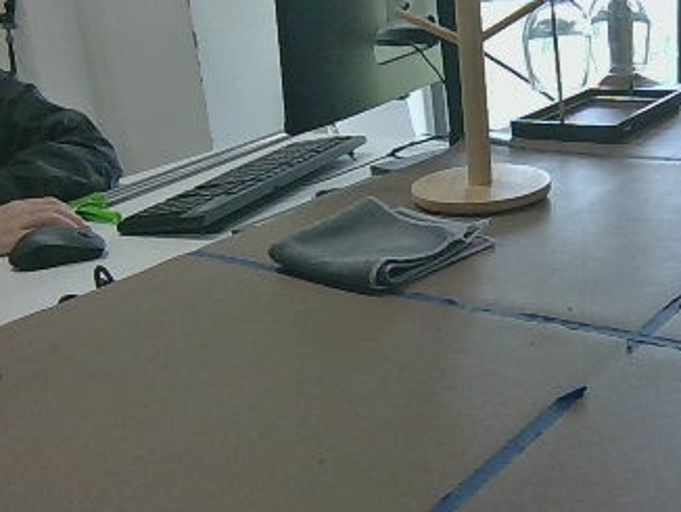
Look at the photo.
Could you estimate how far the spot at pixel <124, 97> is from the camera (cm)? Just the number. 259.7
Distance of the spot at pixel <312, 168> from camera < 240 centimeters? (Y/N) Y
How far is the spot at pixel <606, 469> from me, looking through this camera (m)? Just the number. 0.422
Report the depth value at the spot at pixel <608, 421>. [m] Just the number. 0.462
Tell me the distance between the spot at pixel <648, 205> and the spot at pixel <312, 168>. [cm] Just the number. 70.4
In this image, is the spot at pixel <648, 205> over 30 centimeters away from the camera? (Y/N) Y
